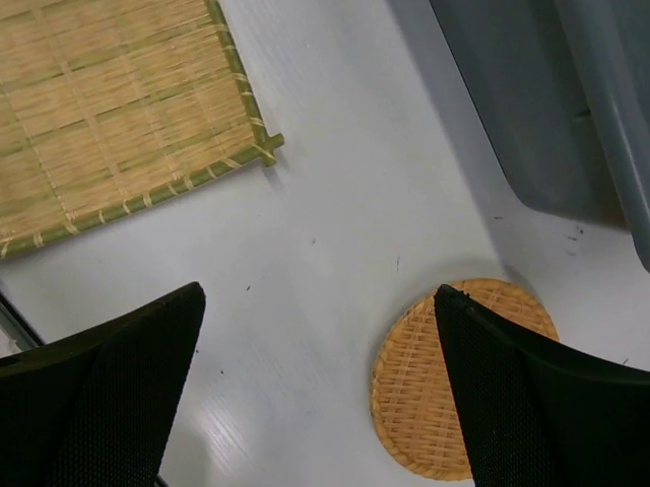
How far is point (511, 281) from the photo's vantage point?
0.349 metres

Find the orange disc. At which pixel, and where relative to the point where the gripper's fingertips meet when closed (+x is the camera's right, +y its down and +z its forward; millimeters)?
(426, 390), offset (82, 105, 181)

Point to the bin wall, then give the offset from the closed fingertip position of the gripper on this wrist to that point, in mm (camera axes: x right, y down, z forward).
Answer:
(549,92), offset (128, -103, 74)

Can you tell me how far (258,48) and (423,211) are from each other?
17.2cm

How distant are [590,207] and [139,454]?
26.7 centimetres

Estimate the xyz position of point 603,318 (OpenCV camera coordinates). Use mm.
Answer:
(261, 75, 381)

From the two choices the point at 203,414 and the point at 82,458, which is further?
the point at 203,414

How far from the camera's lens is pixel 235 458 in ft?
1.028

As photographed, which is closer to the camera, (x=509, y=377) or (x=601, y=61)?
(x=509, y=377)

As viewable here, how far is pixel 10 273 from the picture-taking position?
0.261 meters

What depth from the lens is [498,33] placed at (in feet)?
0.779

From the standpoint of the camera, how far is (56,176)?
254mm

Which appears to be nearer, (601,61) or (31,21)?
(601,61)

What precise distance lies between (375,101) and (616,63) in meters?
0.157

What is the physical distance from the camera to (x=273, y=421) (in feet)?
1.037

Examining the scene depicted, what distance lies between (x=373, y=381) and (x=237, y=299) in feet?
0.402

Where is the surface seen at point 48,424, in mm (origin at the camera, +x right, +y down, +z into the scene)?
(-51, 33, 70)

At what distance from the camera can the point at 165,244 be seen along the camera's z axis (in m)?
0.280

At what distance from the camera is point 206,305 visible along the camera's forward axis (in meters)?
0.292
